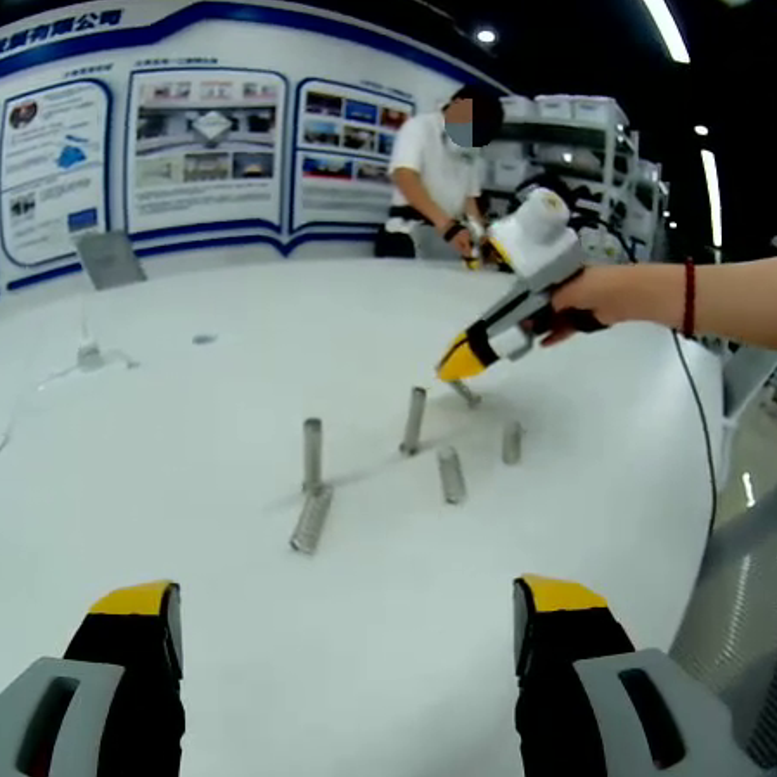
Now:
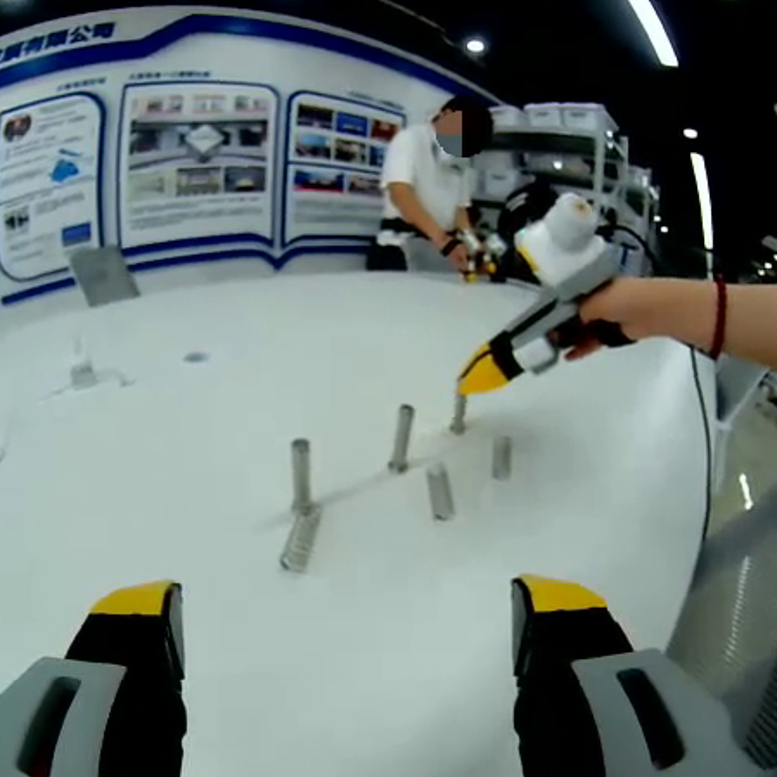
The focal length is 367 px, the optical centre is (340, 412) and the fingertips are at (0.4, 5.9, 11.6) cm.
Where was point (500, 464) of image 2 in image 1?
[510, 449]
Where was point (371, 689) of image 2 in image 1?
[377, 677]
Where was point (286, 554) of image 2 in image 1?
[296, 535]
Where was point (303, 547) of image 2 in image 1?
[313, 528]
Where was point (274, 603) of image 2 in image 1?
[280, 586]
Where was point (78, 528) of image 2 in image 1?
[82, 513]
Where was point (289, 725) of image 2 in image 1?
[294, 714]
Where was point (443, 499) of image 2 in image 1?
[455, 482]
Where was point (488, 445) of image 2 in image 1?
[499, 430]
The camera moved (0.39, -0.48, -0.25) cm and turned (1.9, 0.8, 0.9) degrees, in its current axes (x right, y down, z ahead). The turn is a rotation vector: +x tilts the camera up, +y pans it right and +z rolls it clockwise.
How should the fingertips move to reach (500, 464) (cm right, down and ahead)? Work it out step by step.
In image 1: (510, 449)
Lens distortion: small
Without the rotation = (510, 449) rotated by (-1.9, -0.8, -0.9) degrees = (505, 458)
Disparity in y = 458 - 464 = -6 px, too small to triangulate
Estimated depth ≈ 30.2 cm
Right of the camera ≈ 14.2 cm
Down from the camera ≈ 4.6 cm
Offset = (right, down, depth) - fingertips = (14.2, 4.6, 30.2) - (0.4, 5.9, 11.6) = (13.8, -1.3, 18.6) cm
Between the fingers? no
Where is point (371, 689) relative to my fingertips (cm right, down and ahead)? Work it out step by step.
In image 1: (377, 677)
Lens distortion: too large to triangulate
Estimated depth ≈ 14.6 cm
Right of the camera ≈ 1.5 cm
Down from the camera ≈ 14.0 cm
Offset = (right, down, depth) - fingertips = (1.5, 14.0, 14.6) - (0.4, 5.9, 11.6) = (1.1, 8.1, 3.0) cm
Between the fingers? no
